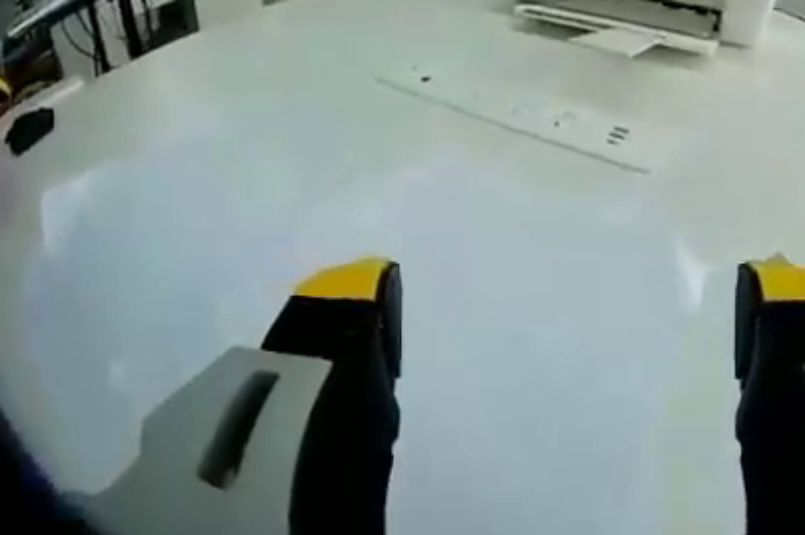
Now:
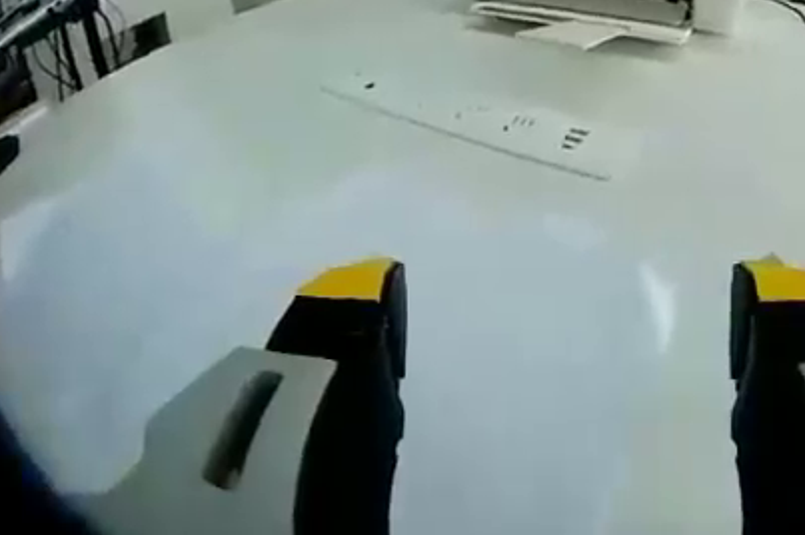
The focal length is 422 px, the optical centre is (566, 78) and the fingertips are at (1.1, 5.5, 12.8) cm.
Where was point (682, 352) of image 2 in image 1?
[704, 341]
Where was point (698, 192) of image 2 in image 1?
[725, 190]
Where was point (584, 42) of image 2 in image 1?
[628, 51]
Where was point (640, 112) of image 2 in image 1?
[675, 115]
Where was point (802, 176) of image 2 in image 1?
out of view
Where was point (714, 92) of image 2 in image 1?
[740, 101]
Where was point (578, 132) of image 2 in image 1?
[620, 130]
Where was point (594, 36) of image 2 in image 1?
[635, 45]
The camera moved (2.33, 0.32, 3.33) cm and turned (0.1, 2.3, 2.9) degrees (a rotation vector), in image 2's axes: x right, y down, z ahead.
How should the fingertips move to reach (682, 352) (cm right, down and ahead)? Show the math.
In image 1: (704, 341)
Lens distortion: too large to triangulate
Estimated depth ≈ 14.6 cm
Right of the camera ≈ 4.9 cm
Down from the camera ≈ 11.6 cm
From the fingertips = (right, down, depth) - fingertips = (4.9, 11.6, 14.6) - (1.1, 5.5, 12.8) = (3.8, 6.1, 1.8) cm
Between the fingers? no
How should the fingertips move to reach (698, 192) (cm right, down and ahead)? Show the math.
In image 1: (725, 190)
Lens distortion: too large to triangulate
Estimated depth ≈ 24.3 cm
Right of the camera ≈ 8.1 cm
Down from the camera ≈ 7.0 cm
From the fingertips = (right, down, depth) - fingertips = (8.1, 7.0, 24.3) - (1.1, 5.5, 12.8) = (7.0, 1.5, 11.5) cm
Between the fingers? no
